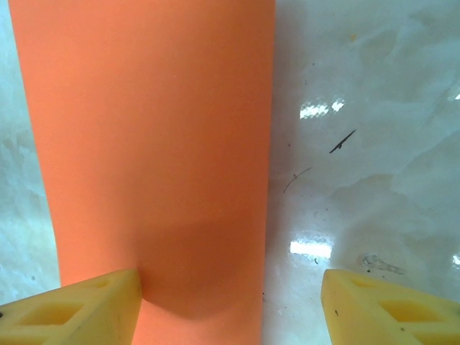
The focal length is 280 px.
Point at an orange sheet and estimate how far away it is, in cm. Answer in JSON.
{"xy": [149, 93], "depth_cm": 7.9}
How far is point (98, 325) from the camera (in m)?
0.066
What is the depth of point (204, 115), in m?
0.079
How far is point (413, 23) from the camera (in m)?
0.075
